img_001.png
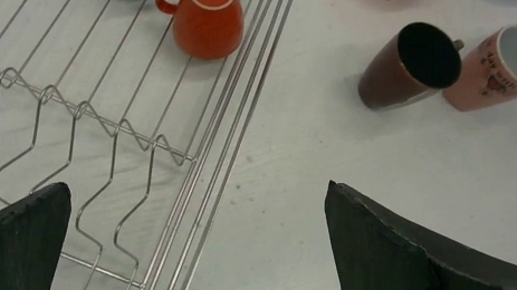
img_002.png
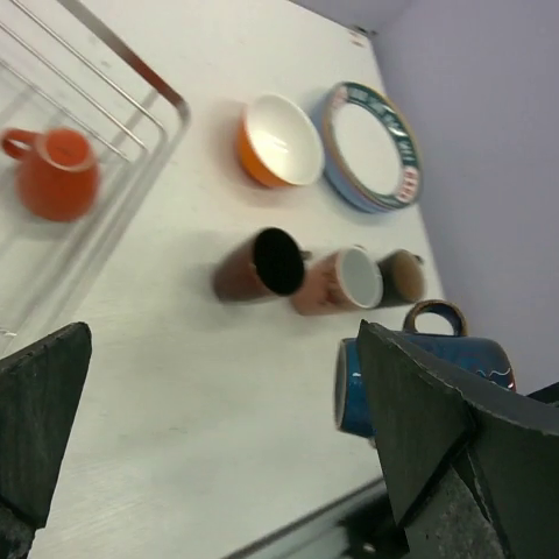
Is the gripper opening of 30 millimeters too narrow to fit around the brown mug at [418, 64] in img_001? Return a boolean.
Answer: True
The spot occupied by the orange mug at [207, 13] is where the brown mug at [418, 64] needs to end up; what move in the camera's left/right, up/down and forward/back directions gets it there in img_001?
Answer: 206 millimeters to the left; 26 millimeters up; 77 millimeters back
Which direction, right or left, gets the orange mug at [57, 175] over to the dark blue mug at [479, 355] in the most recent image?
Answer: Right
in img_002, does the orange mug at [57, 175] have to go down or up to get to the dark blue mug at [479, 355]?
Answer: Down
